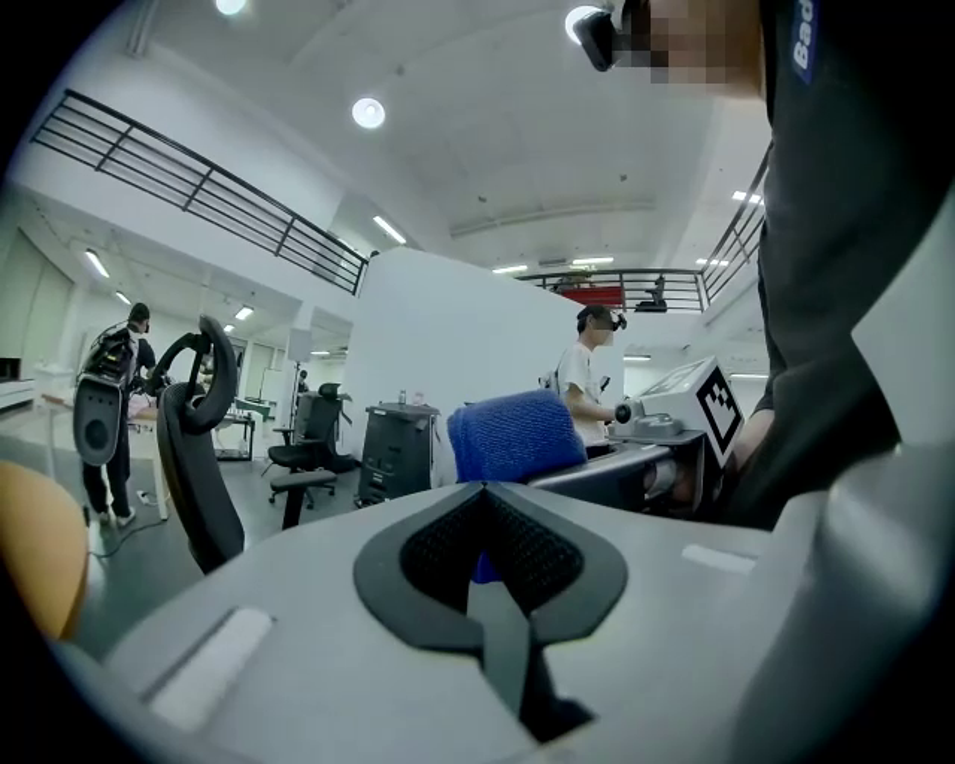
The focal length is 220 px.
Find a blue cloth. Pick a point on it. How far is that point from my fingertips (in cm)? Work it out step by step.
Where the fingertips would meet: at (496, 477), depth ≈ 11.0 cm
Blue cloth: at (514, 437), depth ≈ 13.7 cm
Ahead = object depth − fingertip depth = 13.7 − 11.0 = 2.7 cm
Right of the fingertips ≈ 1.3 cm
Down from the fingertips ≈ -1.3 cm
Distance = √(ahead² + right² + down²) = √(2.7² + 1.3² + (-1.3)²) = 3.3 cm
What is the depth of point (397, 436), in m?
1.785
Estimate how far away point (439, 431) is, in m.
2.418
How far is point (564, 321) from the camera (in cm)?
213.4
